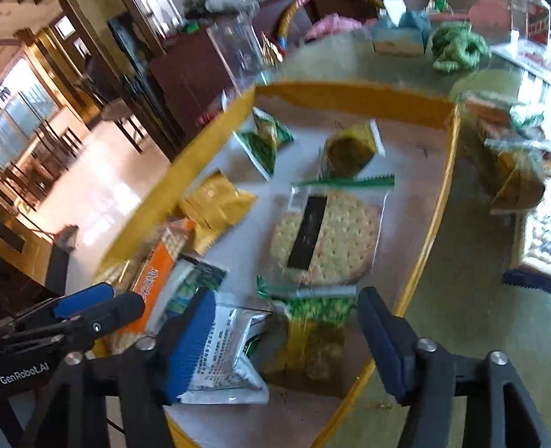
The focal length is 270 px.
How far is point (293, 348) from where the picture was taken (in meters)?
0.129

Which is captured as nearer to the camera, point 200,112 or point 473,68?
point 473,68

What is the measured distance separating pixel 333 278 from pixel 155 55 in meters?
1.268

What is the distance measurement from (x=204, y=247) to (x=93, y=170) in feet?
10.727

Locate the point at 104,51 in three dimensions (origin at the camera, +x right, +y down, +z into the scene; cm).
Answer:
(-78.4, -78.0, 82.5)

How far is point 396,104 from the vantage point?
203 mm

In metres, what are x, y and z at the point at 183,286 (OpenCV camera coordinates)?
(-0.071, 0.048, 0.192)

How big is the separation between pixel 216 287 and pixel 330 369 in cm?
10.1

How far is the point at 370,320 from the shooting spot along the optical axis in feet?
0.302

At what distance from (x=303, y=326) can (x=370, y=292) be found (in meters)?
0.047

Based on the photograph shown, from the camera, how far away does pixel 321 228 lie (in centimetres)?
17.3

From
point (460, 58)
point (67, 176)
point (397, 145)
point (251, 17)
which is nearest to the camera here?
point (397, 145)

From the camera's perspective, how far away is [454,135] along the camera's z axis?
0.479 feet

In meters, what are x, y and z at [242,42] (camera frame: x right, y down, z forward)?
(-0.063, -0.324, 0.393)

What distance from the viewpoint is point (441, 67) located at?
269 millimetres

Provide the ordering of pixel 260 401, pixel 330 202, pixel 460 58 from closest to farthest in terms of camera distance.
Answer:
pixel 260 401, pixel 330 202, pixel 460 58

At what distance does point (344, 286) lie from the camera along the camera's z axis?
0.147 meters

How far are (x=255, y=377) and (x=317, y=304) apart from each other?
5.5 cm

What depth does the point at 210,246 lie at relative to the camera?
217 millimetres

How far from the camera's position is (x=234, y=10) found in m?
0.919

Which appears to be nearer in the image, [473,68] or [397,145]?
[397,145]

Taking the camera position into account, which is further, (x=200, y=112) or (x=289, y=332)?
(x=200, y=112)

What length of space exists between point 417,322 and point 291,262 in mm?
103
